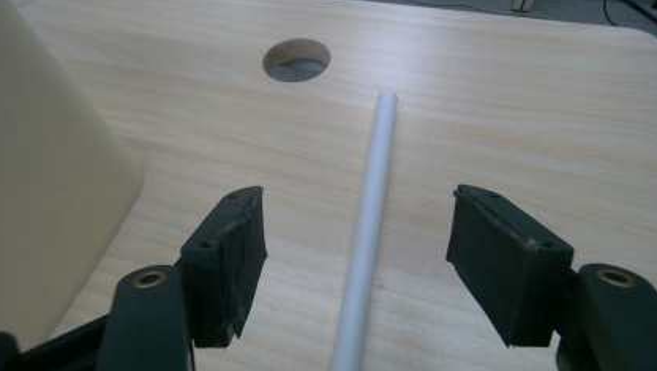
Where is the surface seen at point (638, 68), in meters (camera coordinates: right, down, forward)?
(0.206, -0.077, 0.227)

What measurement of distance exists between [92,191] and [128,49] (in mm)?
161

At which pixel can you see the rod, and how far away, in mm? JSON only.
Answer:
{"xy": [370, 224], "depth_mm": 175}

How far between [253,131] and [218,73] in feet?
0.215

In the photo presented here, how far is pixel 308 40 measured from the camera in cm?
26.3

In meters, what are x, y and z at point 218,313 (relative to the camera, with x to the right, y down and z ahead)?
(-0.023, 0.027, 0.072)

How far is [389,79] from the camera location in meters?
0.234

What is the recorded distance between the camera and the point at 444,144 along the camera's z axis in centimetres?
20.3

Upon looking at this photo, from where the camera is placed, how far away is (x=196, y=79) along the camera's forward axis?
246mm

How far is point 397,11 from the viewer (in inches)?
10.85

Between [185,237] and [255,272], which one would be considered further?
[185,237]

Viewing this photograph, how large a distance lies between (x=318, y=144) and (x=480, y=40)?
150 mm

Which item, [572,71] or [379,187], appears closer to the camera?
[379,187]

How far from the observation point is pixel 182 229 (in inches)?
7.21

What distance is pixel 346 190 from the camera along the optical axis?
0.190 m

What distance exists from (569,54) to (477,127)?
0.327 ft

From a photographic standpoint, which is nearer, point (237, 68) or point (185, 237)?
point (185, 237)

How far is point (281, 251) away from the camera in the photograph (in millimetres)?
174
